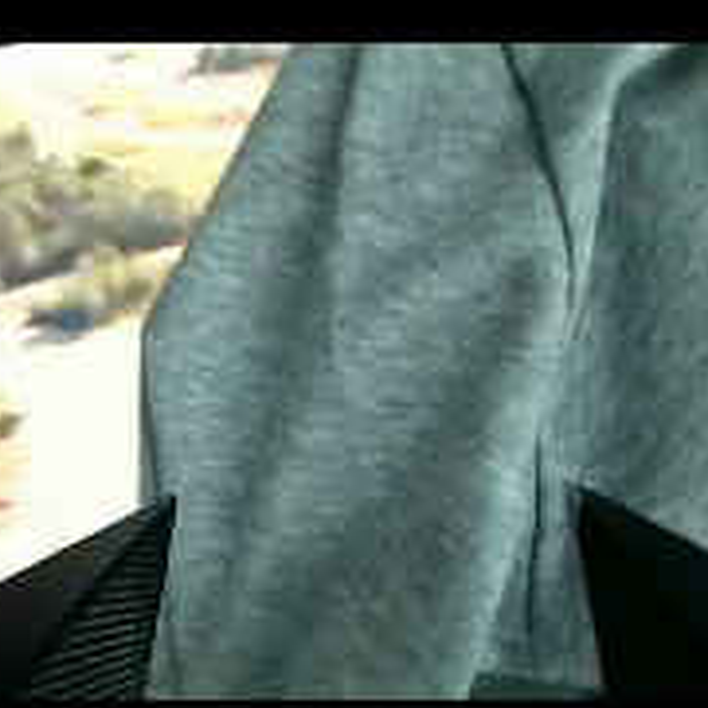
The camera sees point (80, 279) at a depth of 0.257 m.
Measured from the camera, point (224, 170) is 0.265 m away.
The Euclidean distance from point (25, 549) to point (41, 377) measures 0.048 m.
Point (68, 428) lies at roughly 0.255 m from the camera.
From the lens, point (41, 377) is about 0.255 m away.
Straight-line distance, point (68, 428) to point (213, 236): 0.066 m.
